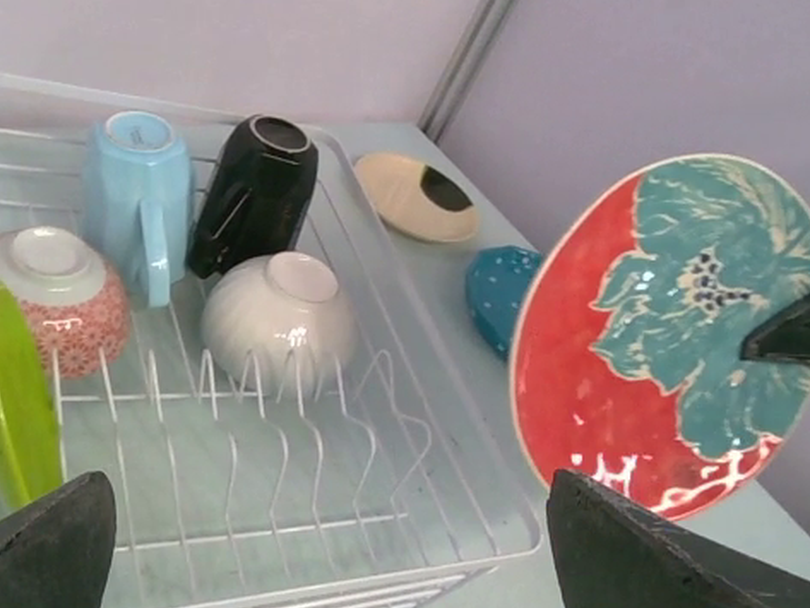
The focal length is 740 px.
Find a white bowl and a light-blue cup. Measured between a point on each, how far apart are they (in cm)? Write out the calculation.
White bowl: pixel (278, 324), depth ≈ 51.6 cm
Light-blue cup: pixel (136, 165), depth ≈ 48.1 cm
Difference across the image ≈ 13.6 cm
Depth difference = 51.6 - 48.1 = 3.5 cm
Straight-line distance = √(difference across the image² + depth difference²) = √(13.6² + 3.5²) = 14.0 cm
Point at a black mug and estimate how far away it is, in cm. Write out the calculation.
Position in the image: (262, 184)
Opposite edges: (209, 187), (304, 220)
Size in the image = √((304 - 209)² + (220 - 187)²) = 101 px
Real size ≈ 7.6 cm
Distance = focal length · real size / size in the image = 740 · 7.6 / 101 = 55.7 cm
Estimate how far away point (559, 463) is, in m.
0.408
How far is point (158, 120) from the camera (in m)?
0.504
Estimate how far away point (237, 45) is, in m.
0.726
